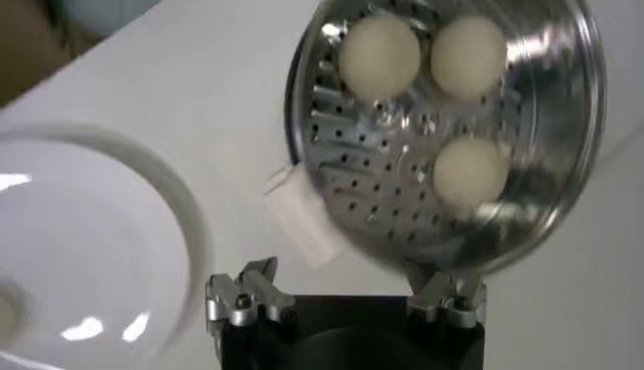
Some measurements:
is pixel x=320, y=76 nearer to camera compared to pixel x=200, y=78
yes
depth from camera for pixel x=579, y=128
32.1 cm
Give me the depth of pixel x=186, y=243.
45.3 cm
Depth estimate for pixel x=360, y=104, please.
33.0 cm
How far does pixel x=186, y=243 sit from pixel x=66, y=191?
15.4 cm
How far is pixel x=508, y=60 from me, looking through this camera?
36.4 cm
